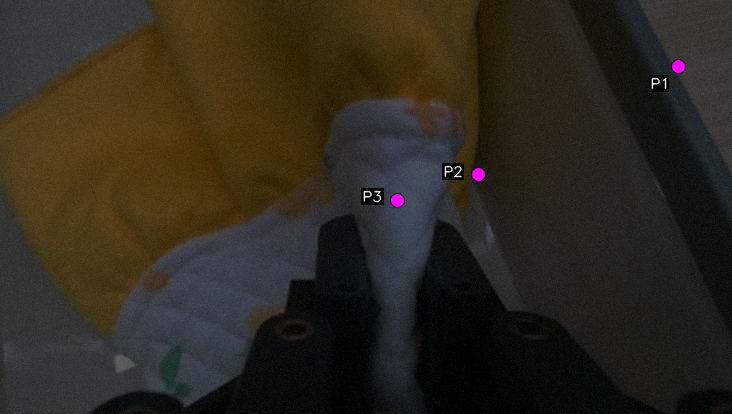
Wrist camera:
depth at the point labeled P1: 20.5 centimeters
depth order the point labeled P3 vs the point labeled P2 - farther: the point labeled P2
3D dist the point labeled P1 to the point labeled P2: 10.2 centimeters
